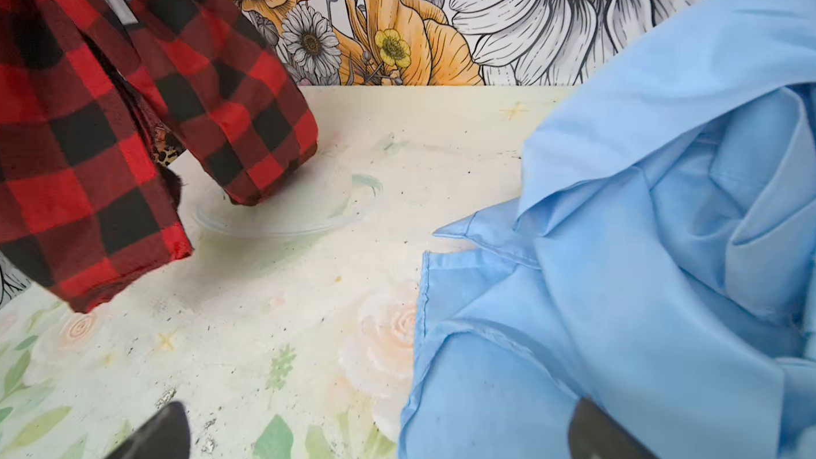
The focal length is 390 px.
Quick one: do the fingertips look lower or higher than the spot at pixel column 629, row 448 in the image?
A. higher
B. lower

A.

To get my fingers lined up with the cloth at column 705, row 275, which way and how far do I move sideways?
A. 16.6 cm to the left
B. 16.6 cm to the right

B.

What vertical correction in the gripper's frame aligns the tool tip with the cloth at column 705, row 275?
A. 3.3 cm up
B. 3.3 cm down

B.

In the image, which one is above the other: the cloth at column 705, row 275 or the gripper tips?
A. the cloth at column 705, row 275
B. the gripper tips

A.

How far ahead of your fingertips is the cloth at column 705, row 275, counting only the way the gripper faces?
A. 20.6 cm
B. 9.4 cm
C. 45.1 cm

B.

